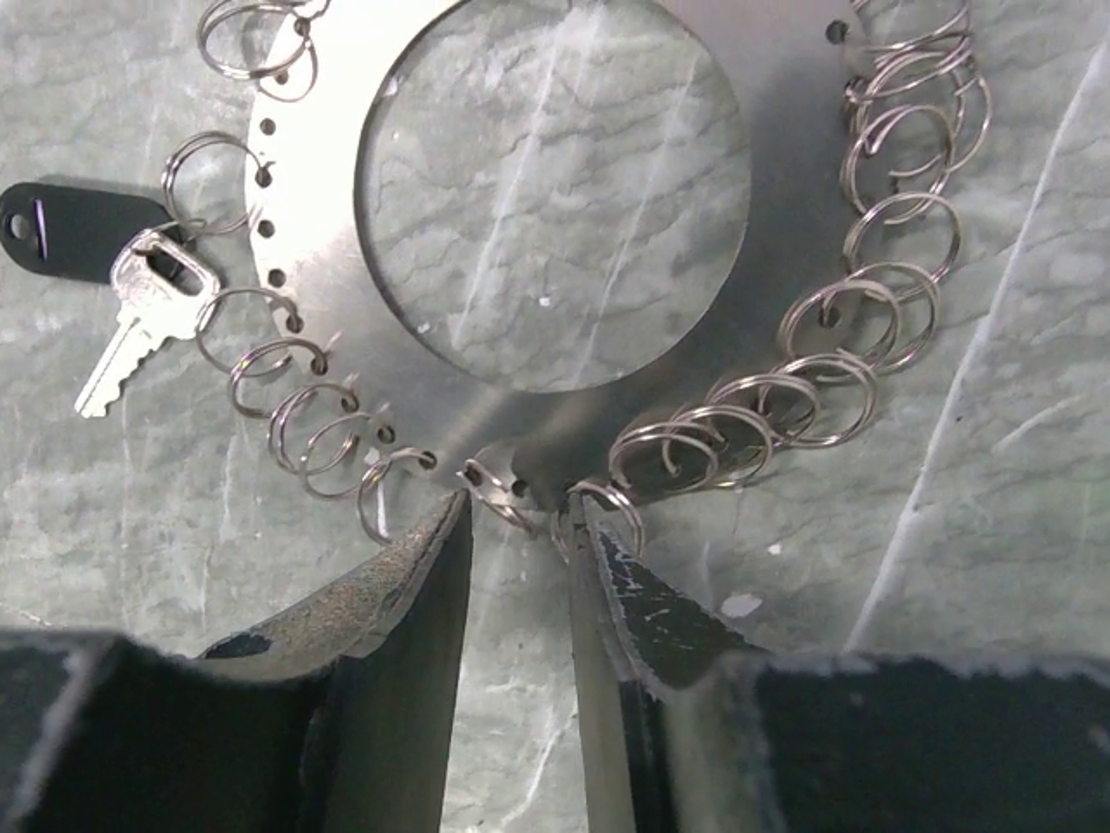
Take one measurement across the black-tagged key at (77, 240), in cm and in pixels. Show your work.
Physical size ≈ 2.1 cm
Endpoints: (72, 277), (86, 190)
Apparent size = √((86 - 72)² + (277 - 190)²) = 88 px
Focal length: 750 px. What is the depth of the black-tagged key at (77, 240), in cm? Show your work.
Depth = focal length × physical size / apparent size = 750 × 2.1 / 88 = 17.9 cm
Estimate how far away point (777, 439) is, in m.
0.161
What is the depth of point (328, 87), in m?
0.168
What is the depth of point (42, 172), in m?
0.183
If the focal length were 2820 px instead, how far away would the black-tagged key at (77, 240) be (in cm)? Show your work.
Depth = focal length × physical size / apparent size = 2820 × 2.1 / 88 = 67.3 cm
